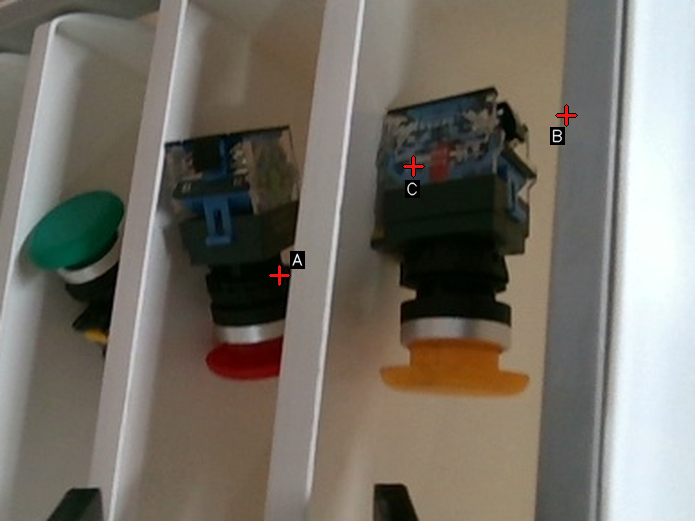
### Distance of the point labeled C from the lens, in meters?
About 0.189 m from the camera.

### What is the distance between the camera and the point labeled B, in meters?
Roughly 0.137 m from the viewpoint.

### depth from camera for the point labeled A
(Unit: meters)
Around 0.218 m.

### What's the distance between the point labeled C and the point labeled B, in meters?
That's roughly 0.058 m.

